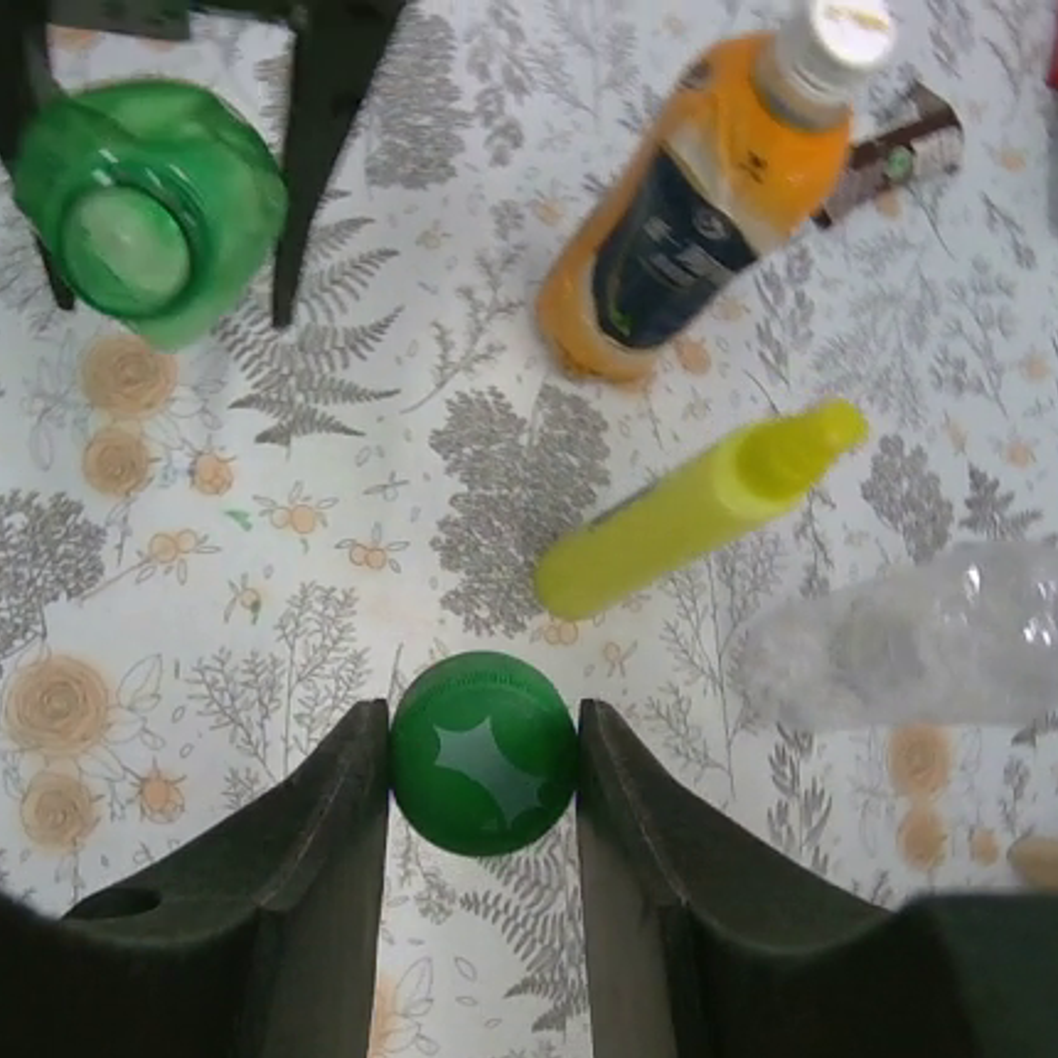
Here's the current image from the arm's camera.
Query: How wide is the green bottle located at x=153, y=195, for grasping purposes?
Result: 2.3 inches
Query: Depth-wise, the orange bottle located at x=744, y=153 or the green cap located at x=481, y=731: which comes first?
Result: the green cap
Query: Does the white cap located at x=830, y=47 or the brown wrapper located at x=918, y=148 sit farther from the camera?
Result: the brown wrapper
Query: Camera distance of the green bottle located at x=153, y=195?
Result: 7.3 inches
